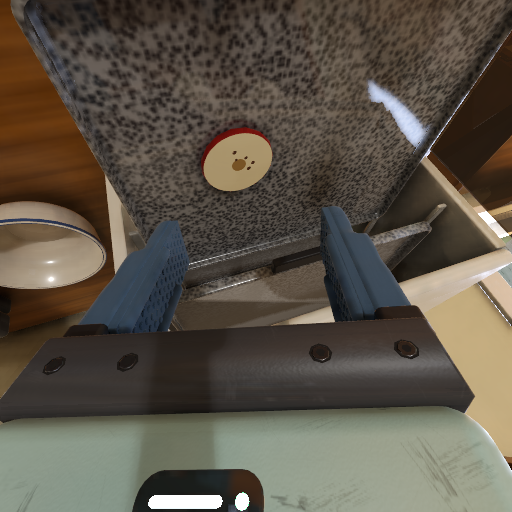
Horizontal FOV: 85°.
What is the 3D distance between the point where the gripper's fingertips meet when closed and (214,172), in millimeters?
86

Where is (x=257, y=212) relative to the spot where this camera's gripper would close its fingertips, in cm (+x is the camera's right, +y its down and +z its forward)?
(0.4, -3.4, 13.4)

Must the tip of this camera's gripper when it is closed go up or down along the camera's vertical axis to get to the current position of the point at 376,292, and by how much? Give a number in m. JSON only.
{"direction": "down", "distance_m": 0.022}

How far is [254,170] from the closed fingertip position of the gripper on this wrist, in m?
0.093

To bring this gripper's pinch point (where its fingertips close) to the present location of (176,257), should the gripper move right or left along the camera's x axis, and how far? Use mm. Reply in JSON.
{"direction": "left", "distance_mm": 37}

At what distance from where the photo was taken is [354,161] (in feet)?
0.884

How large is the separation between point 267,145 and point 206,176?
5.2 cm

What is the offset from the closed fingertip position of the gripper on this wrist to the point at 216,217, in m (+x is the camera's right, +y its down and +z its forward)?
(-0.036, -0.027, 0.119)

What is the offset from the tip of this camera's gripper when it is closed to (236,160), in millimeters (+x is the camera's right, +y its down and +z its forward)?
(-12, -62, 58)

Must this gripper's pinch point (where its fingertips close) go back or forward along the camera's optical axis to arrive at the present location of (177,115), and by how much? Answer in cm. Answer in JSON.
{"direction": "forward", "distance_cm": 2.1}

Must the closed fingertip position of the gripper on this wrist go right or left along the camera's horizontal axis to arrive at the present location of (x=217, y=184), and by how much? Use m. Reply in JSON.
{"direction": "left", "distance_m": 0.028}

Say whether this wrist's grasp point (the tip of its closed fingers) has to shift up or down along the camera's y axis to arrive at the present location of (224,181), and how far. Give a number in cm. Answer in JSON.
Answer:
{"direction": "up", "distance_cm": 4.9}

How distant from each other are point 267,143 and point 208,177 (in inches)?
2.03

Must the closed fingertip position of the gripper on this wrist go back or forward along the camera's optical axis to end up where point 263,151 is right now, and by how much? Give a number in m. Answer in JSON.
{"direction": "forward", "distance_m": 0.059}

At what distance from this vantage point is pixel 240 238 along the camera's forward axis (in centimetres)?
31.9

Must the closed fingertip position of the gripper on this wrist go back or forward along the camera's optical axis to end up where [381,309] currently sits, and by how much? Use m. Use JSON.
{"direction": "back", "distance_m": 0.074}

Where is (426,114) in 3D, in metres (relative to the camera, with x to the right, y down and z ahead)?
(0.151, -0.125, 0.247)

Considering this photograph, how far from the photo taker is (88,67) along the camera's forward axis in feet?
0.457

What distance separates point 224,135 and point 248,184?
0.173ft

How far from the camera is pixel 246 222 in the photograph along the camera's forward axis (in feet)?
0.971
